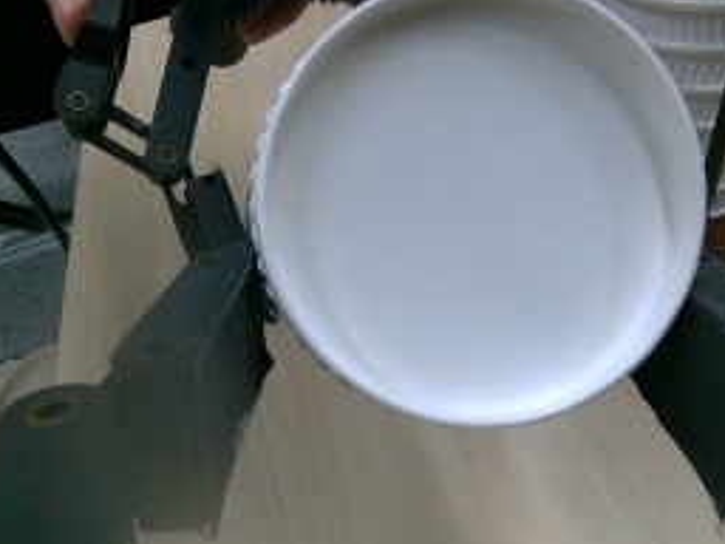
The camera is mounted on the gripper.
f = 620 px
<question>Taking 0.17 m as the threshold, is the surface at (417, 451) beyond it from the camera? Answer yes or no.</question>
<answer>yes</answer>
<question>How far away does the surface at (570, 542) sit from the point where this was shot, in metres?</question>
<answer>about 0.187 m</answer>
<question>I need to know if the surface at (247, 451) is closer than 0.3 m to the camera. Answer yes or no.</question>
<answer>yes</answer>
